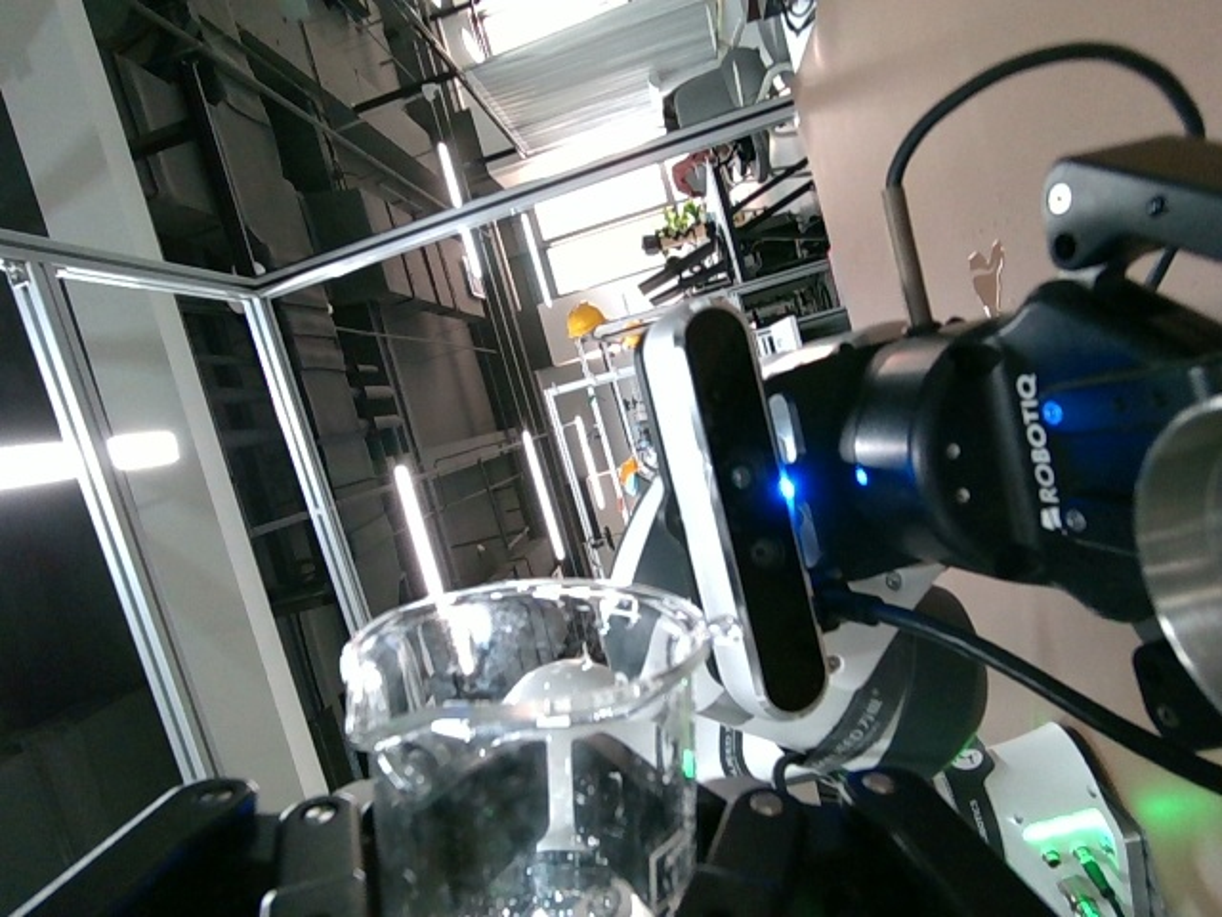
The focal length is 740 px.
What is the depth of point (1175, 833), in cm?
64.6
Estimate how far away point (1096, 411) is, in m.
0.159
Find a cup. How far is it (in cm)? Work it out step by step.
Pixel: (520, 711)
Endpoints: (361, 748), (692, 748)
Span in pixels = 692 - 361 = 331 px
True span ≈ 4.6 cm
Distance = focal length * true span / span in pixels = 740 * 4.6 / 331 = 10.3 cm
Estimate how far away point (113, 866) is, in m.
0.086
